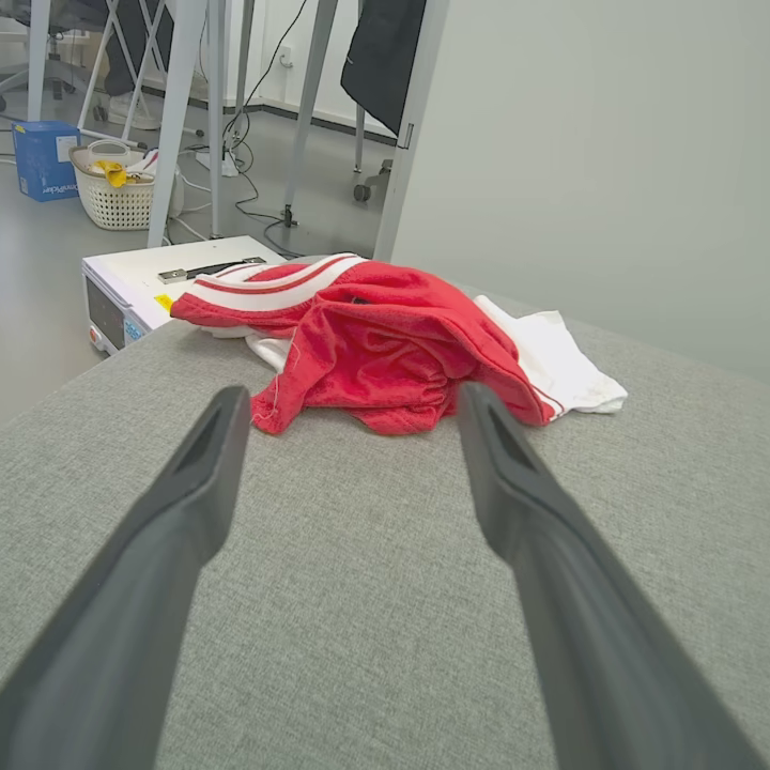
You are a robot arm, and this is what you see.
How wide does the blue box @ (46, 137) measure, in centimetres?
12.6 cm

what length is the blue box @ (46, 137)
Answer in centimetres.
18.9 cm

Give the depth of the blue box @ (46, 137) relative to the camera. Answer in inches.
49.4 in

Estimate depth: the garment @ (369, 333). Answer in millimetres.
281 mm

